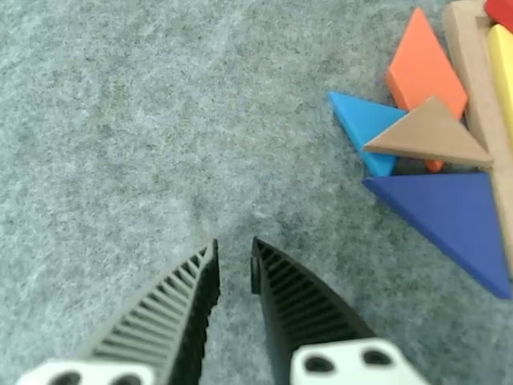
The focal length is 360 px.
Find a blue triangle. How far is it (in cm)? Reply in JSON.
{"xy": [450, 208], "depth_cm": 14.1}
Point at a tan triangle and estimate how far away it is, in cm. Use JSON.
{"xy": [428, 134], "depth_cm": 14.4}
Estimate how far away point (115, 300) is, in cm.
14.7
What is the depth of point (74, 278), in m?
0.15
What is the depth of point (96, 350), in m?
0.08
